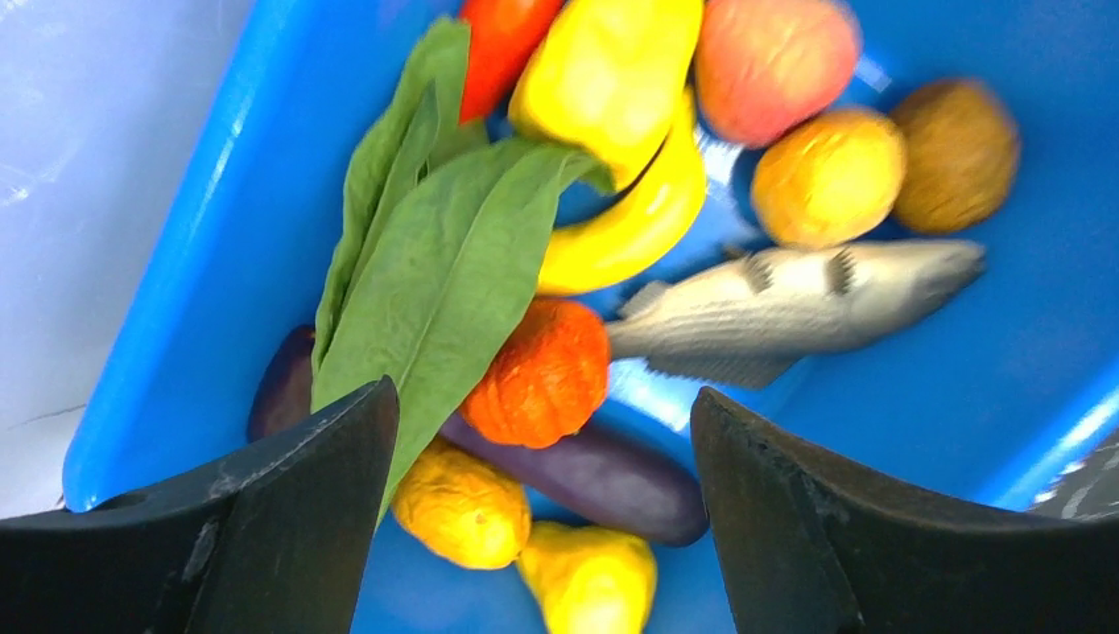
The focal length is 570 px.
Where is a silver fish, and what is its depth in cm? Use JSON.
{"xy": [783, 304], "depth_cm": 26.4}
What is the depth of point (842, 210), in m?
0.232
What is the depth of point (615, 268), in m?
0.272
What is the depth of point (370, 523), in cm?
12.9
